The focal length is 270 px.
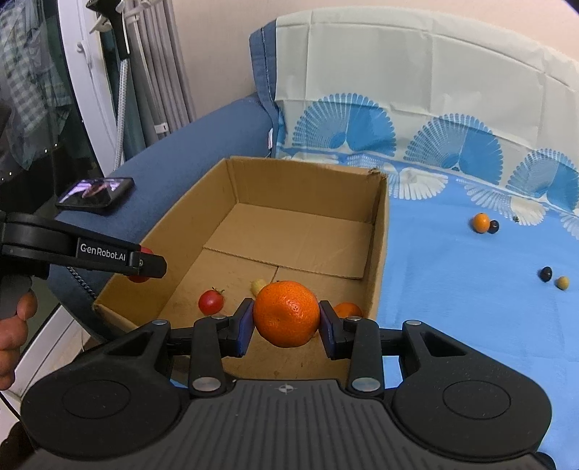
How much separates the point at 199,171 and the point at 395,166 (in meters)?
0.468

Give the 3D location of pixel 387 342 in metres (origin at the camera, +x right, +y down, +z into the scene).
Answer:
(0.037, 0.037, 0.090)

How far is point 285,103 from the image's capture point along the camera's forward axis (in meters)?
0.651

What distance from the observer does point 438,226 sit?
0.474 metres

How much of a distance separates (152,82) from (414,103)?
0.845 metres

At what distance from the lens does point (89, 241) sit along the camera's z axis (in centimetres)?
10.9

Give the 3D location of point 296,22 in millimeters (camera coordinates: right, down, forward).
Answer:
(25, -576, 537)

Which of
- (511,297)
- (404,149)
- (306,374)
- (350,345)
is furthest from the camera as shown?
(404,149)

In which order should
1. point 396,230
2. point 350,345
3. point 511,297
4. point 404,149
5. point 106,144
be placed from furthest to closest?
point 106,144 → point 404,149 → point 396,230 → point 511,297 → point 350,345

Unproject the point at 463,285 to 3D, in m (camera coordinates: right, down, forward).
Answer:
(0.287, 0.070, 0.369)

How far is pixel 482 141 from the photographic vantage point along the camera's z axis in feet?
1.663

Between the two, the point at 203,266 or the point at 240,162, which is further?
the point at 240,162

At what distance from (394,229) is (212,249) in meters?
0.332

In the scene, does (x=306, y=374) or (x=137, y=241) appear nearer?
(x=306, y=374)

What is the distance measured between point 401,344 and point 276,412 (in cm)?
5.8

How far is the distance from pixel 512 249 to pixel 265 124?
65.0 cm

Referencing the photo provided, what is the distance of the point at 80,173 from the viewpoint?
4.625ft

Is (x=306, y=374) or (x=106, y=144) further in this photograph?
(x=106, y=144)

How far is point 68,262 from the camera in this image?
9.7 cm

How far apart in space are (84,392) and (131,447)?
2.3 cm

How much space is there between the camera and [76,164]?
4.435 ft

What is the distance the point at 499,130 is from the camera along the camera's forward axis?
1.546ft

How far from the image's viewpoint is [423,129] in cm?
55.6
